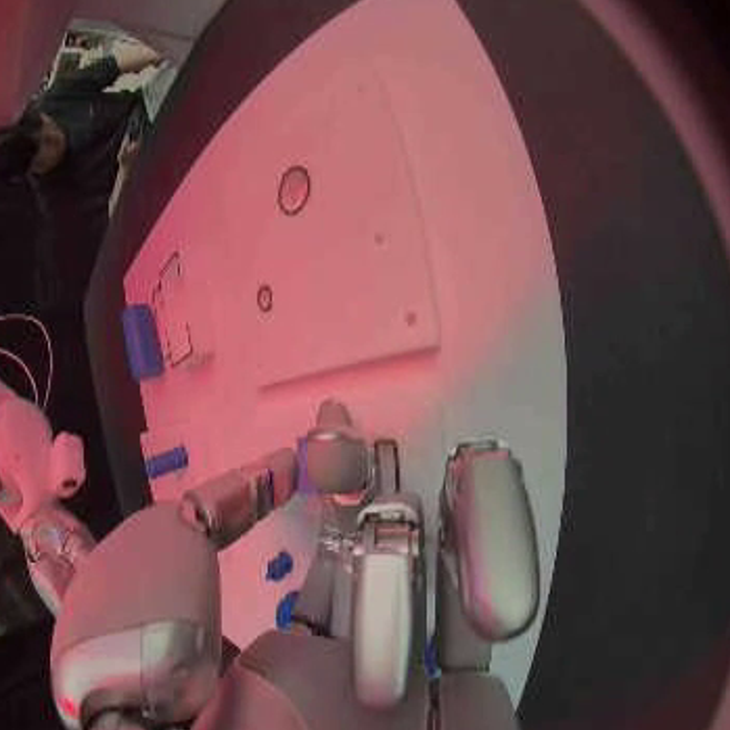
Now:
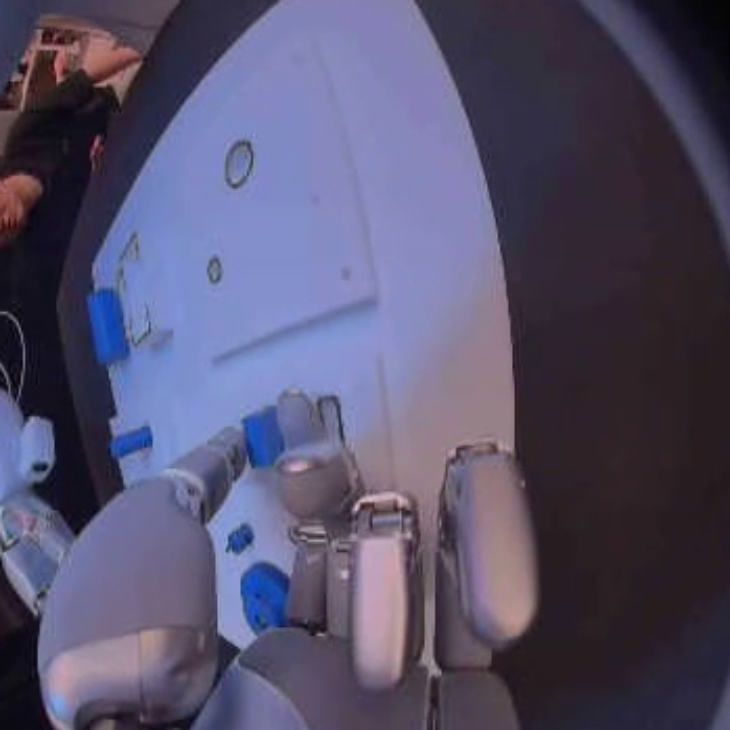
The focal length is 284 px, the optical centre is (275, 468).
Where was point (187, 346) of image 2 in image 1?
[230, 371]
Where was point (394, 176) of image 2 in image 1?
[460, 221]
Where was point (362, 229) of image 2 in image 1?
[428, 273]
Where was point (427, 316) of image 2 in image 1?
[489, 369]
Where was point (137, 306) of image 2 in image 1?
[176, 326]
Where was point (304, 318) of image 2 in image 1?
[364, 360]
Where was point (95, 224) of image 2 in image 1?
[128, 237]
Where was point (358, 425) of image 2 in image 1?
[415, 471]
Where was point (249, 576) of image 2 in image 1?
[286, 603]
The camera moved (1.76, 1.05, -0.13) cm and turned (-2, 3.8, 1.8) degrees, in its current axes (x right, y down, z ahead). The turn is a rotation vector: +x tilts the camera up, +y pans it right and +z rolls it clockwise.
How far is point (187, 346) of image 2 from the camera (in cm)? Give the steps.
In image 1: (230, 371)
Lens distortion: too large to triangulate
Depth ≈ 19.4 cm
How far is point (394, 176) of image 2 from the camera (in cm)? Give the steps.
In image 1: (460, 221)
Lens distortion: too large to triangulate
Depth ≈ 8.5 cm
